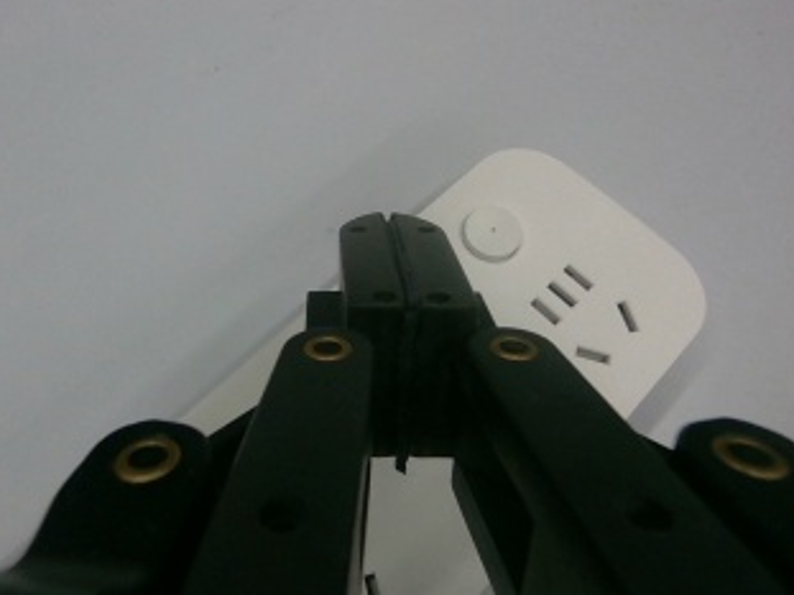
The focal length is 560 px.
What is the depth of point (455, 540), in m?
0.11
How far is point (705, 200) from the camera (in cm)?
18.2
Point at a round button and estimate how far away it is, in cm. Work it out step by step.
Position in the image: (491, 225)
Opposite edges: (463, 234), (522, 234)
Size in pixels = 522 - 463 = 59 px
True size ≈ 1.5 cm
Distance from the camera = focal length * true size / size in pixels = 560 * 1.5 / 59 = 14.2 cm
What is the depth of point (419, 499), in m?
0.12
